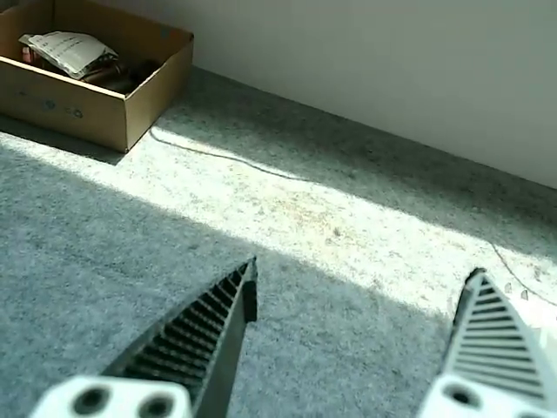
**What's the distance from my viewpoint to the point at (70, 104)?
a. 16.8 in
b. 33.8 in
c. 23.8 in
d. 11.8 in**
d.

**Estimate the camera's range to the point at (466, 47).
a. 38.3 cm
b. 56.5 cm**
a.

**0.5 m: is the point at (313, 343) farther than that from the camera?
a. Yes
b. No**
b.

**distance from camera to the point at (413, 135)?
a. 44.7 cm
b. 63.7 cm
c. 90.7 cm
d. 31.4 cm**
a.

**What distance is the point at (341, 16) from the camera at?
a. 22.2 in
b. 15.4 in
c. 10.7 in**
b.

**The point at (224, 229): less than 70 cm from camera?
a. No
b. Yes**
b.

